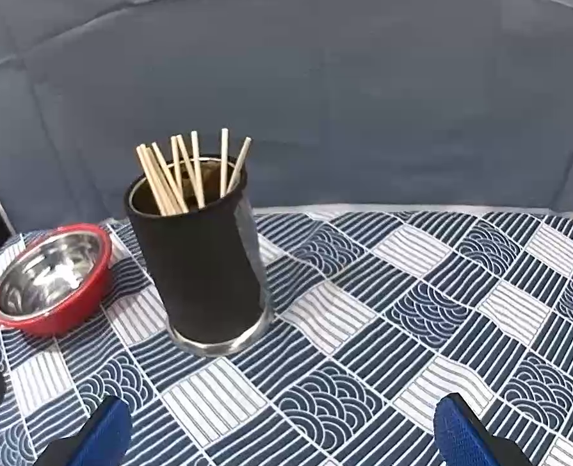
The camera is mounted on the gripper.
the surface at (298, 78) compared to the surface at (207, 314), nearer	The surface at (207, 314).
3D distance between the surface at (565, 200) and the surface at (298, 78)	43.2cm.
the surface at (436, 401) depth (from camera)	31.1cm.
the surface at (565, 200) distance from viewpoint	49.6cm.
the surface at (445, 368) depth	33.8cm.
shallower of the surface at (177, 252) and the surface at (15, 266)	The surface at (177, 252).
